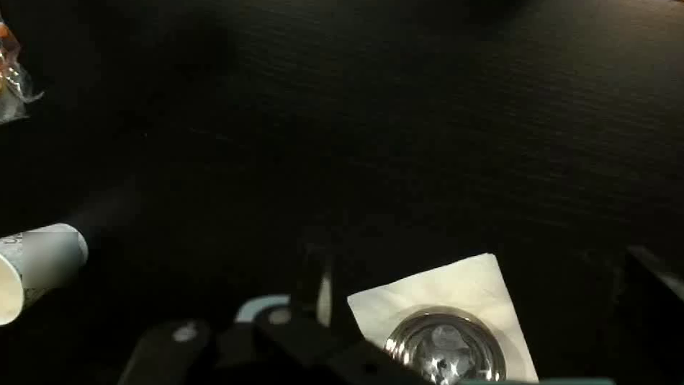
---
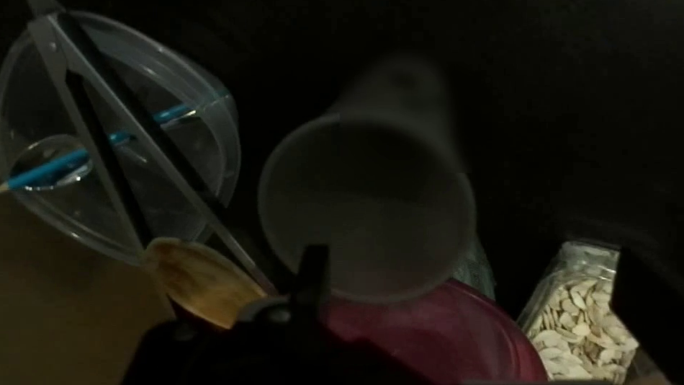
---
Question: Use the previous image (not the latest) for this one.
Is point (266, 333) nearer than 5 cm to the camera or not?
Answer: No

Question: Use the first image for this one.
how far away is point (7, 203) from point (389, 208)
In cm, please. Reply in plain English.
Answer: About 46.9 cm apart.

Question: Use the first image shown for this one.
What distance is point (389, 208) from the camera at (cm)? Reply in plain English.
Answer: About 54.5 cm.

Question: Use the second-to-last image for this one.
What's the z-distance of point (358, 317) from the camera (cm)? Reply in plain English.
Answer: It's roughly 58.1 cm from the lens.

